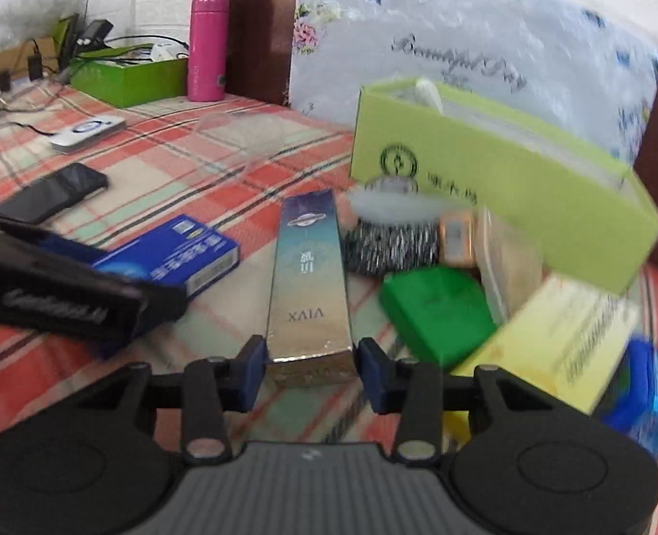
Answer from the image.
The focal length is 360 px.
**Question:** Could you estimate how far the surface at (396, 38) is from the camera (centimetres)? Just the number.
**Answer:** 37.8

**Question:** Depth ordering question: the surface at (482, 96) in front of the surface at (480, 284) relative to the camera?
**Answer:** no

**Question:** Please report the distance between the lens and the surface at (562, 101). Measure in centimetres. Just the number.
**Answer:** 30.8

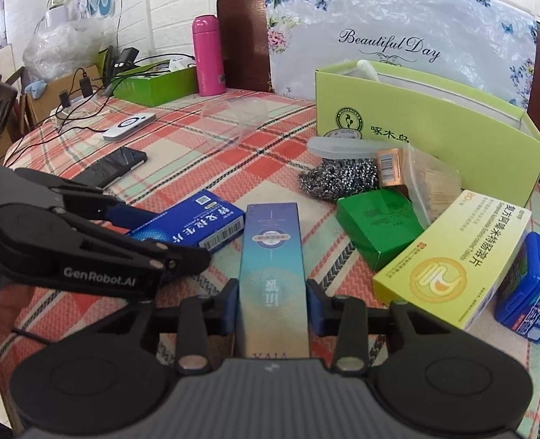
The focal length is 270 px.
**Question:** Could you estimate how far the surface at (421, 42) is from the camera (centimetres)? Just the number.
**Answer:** 28.8

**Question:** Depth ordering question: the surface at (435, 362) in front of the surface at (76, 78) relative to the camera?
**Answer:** yes

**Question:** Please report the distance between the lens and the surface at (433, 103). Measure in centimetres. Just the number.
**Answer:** 20.9

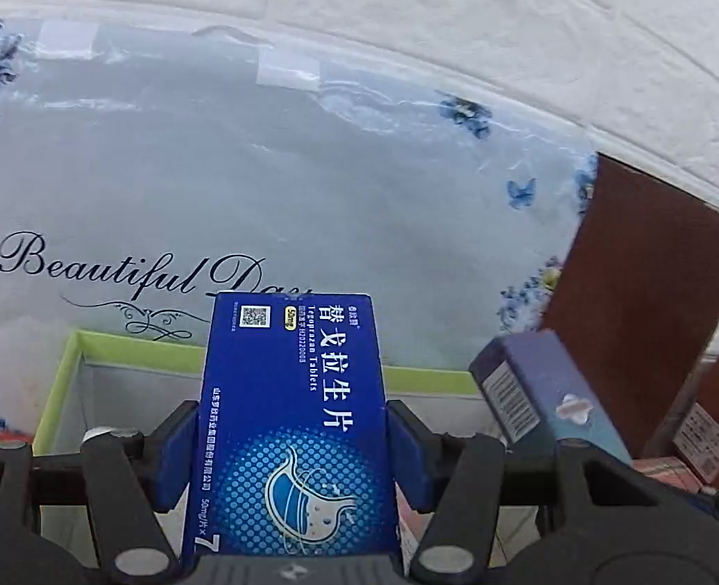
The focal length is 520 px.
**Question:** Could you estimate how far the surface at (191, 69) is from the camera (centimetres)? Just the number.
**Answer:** 20.9

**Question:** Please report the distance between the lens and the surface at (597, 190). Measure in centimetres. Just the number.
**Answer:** 28.8

